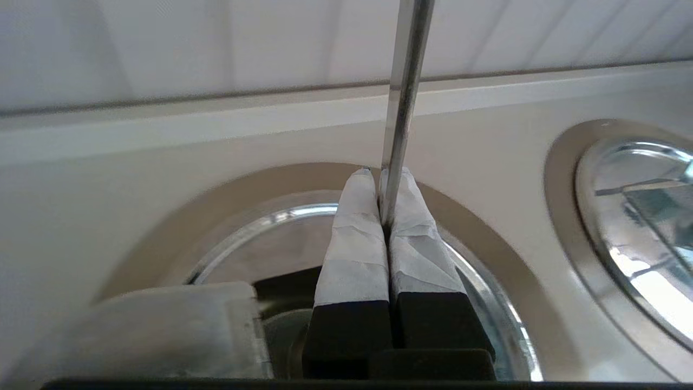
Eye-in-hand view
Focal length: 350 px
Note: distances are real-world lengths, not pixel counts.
straight-line distance point (592,280) to point (19,44):
44 centimetres
distance from point (236,166) to point (135,254):
10 centimetres
d_depth(point (592,280), point (532,359)):
5 centimetres
which nearer point (236,166) vs point (135,254):
Point (135,254)
sensor-to-point (33,151) distance:
25 centimetres
